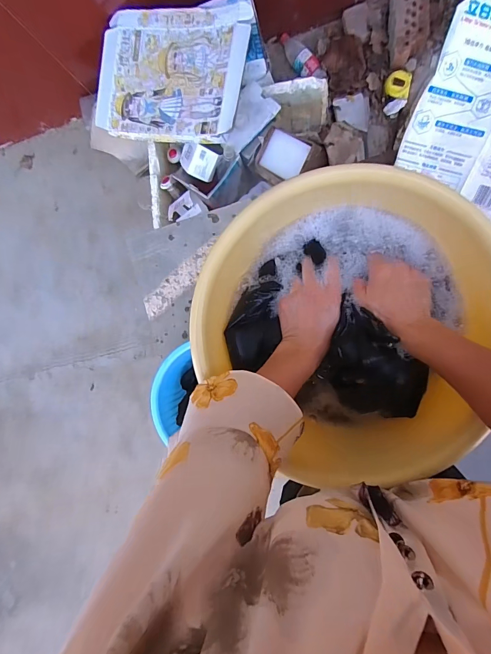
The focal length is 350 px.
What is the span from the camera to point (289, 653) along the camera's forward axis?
6.25 inches

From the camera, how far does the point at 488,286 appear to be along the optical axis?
0.398 m

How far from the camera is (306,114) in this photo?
47.61 inches

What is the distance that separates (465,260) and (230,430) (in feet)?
1.121

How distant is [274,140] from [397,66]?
610 millimetres

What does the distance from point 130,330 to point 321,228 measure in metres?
1.168

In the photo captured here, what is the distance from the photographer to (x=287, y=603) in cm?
18.5

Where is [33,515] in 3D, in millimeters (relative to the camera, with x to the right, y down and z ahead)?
(-942, 840, 1558)

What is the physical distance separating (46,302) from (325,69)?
1437 millimetres

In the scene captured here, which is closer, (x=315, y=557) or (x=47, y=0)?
(x=315, y=557)

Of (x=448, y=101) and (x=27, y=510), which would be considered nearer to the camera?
(x=448, y=101)

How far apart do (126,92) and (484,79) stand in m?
0.963

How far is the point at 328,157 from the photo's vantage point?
1.025 meters

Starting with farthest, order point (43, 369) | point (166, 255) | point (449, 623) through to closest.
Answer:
point (43, 369) > point (166, 255) > point (449, 623)

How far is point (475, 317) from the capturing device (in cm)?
42.3

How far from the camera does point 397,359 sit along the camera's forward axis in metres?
0.420

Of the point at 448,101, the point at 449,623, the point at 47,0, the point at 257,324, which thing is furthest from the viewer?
the point at 47,0

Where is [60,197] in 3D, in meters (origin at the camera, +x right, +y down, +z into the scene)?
(-0.786, -0.549, 1.522)

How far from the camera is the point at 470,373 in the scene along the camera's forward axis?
359 mm

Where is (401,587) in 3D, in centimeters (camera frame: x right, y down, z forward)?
(8.6, 14.2, 18.5)

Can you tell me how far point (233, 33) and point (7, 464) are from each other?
179.0cm

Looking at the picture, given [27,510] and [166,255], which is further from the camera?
[27,510]

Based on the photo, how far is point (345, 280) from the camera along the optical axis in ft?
1.539
